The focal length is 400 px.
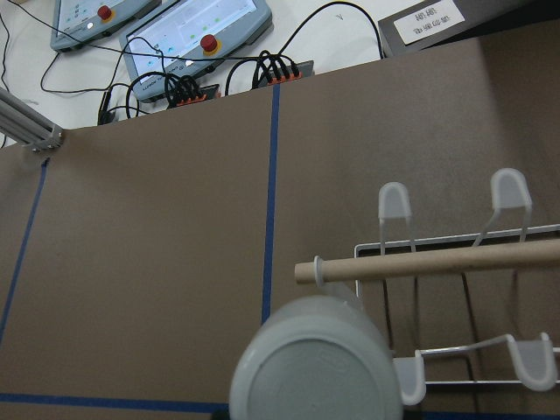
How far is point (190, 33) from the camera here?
769 mm

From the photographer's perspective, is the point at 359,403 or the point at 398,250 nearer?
the point at 359,403

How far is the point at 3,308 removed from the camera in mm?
571

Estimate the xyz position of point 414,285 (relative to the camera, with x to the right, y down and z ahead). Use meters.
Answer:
(0.127, 0.073, 0.385)

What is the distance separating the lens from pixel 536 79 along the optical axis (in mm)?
423

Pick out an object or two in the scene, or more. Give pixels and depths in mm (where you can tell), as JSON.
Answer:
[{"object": "cup", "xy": [315, 372], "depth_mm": 171}, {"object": "rack", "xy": [394, 203]}, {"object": "dowel", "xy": [437, 261], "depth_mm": 223}]

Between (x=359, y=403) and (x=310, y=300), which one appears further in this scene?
(x=310, y=300)

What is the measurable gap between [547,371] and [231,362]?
1.036ft

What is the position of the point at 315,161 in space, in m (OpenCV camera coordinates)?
(0.041, -0.056, 0.482)

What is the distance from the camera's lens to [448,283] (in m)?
0.376

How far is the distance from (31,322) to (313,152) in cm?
43.8

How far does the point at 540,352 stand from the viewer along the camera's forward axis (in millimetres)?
181

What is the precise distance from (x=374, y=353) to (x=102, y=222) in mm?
491

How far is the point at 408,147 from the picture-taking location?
1.465 feet

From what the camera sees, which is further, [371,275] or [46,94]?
[46,94]

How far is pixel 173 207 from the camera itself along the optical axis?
1.742 ft

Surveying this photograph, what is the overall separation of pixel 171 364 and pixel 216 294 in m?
0.090

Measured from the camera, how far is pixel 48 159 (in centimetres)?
65.8
